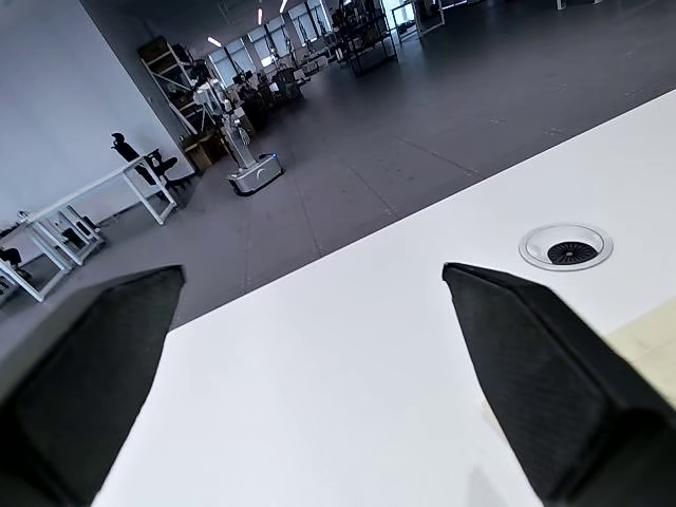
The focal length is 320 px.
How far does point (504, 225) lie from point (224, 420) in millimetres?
310

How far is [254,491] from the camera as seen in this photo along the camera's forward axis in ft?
0.698

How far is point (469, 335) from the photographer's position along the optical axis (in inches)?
3.46

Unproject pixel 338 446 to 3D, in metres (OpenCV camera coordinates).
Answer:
(0.004, 0.120, 0.213)

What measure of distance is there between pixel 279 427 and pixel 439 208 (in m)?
0.286

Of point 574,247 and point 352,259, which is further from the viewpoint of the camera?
point 352,259

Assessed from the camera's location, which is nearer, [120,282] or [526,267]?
[120,282]

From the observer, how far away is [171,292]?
91 millimetres

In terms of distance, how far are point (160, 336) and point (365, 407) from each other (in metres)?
0.176

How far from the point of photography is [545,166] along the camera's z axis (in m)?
0.355

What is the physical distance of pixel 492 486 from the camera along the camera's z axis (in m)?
0.162

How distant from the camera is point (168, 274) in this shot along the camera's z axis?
0.295 ft

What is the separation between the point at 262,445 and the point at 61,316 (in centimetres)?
21.5

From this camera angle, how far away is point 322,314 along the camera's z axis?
1.048ft

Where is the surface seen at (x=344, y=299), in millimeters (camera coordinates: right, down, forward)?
(12, 35, 322)

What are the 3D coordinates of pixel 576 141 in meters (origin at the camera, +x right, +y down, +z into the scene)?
(0.279, -0.143, 0.367)

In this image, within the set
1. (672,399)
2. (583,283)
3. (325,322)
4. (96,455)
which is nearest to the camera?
(96,455)

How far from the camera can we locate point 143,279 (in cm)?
7.8

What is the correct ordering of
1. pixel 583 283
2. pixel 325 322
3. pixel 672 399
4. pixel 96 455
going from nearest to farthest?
pixel 96 455 < pixel 672 399 < pixel 583 283 < pixel 325 322

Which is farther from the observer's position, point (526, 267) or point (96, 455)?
point (526, 267)

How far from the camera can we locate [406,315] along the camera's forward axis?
0.897ft

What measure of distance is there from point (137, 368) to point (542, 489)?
89 mm

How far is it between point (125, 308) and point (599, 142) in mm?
462
